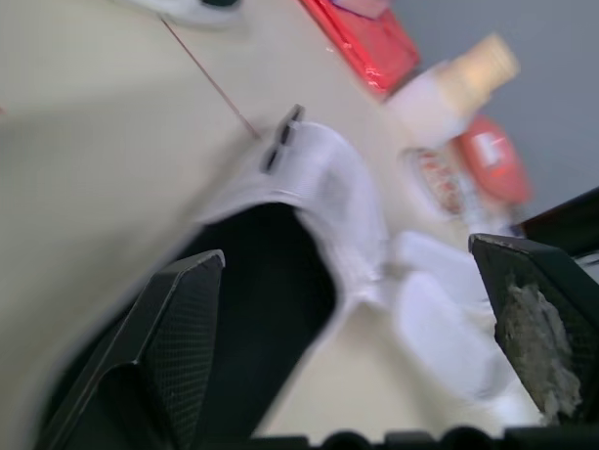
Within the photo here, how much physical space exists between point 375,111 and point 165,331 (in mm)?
395

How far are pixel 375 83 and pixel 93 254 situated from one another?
1.172 ft

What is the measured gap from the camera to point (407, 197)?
38.1 cm

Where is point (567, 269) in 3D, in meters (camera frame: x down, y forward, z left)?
(0.008, 0.070, -0.050)

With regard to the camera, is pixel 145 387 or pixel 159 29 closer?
pixel 145 387

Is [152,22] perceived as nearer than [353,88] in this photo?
Yes

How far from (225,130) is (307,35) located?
19.8 cm

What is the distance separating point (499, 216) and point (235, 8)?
42.0 cm

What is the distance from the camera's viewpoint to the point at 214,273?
0.100 meters

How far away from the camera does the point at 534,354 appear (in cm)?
7.3

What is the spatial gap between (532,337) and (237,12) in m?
0.326

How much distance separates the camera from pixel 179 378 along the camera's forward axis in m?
0.072

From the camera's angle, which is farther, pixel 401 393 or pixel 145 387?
pixel 401 393

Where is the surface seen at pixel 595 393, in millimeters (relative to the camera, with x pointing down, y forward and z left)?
(27, 60, -48)

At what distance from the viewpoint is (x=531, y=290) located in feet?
0.242

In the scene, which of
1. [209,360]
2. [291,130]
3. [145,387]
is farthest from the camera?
[291,130]

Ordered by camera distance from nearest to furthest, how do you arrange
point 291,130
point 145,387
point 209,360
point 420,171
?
1. point 145,387
2. point 209,360
3. point 291,130
4. point 420,171

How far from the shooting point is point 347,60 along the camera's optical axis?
1.358ft

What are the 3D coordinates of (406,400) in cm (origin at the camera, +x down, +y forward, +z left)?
(11.3, 24.4, -6.9)

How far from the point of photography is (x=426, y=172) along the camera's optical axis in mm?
410

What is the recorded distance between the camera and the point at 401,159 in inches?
15.99

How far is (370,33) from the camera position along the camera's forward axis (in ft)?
1.512

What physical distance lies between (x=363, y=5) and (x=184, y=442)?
493 mm
